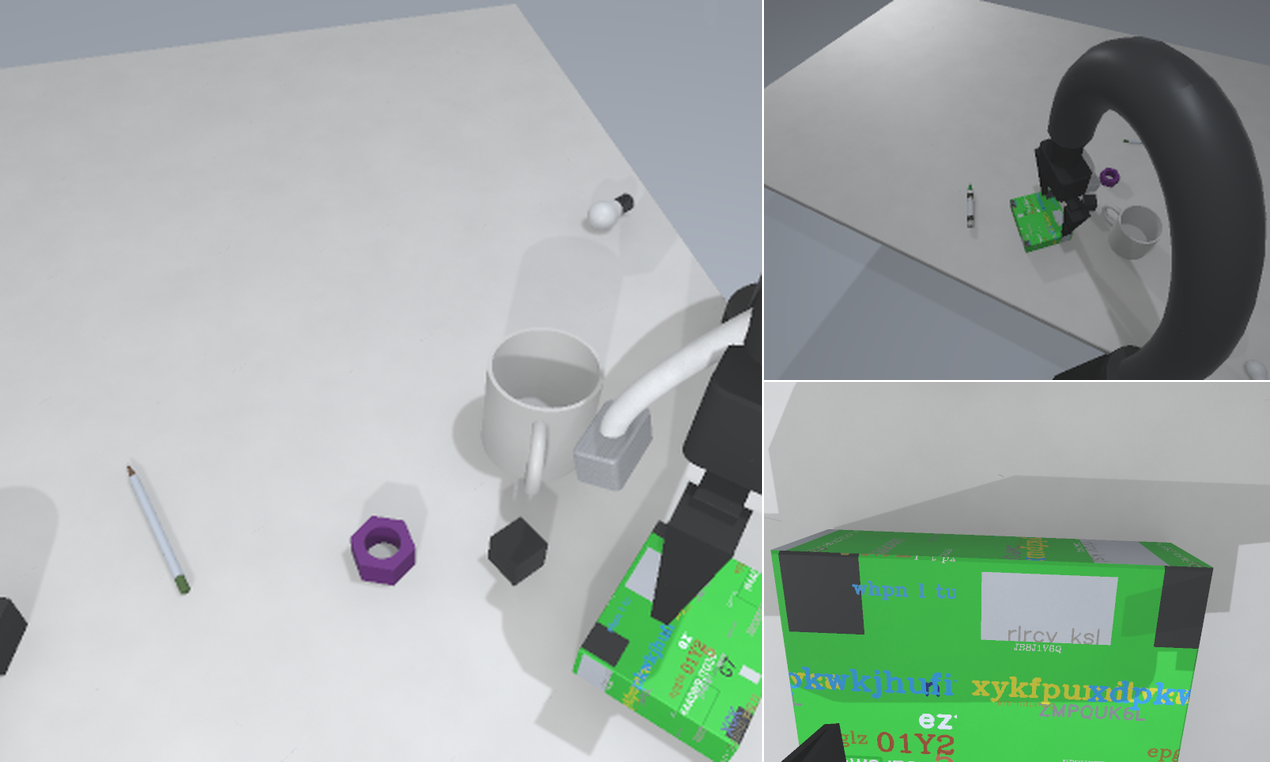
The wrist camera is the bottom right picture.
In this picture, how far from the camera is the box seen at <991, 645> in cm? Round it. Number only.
10
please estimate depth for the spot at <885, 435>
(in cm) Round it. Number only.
12
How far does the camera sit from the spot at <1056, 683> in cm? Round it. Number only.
11
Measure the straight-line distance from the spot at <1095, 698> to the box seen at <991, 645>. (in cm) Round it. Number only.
3
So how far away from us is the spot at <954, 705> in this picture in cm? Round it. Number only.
11
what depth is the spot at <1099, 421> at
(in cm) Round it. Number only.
12
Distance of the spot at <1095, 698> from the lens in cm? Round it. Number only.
11
